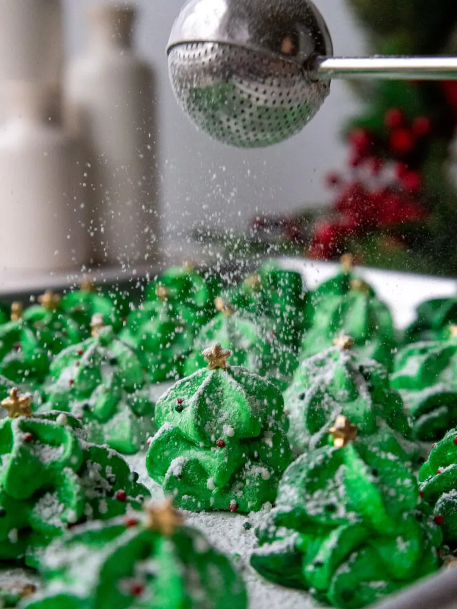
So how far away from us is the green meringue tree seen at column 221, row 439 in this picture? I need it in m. Roughly 0.385 meters.
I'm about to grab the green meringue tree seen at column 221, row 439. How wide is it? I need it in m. Close to 0.040 meters.
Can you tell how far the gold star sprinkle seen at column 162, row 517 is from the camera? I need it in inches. It's 10.2 inches away.
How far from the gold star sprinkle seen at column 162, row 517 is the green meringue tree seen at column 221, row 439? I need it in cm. Looks like 12.7 centimeters.
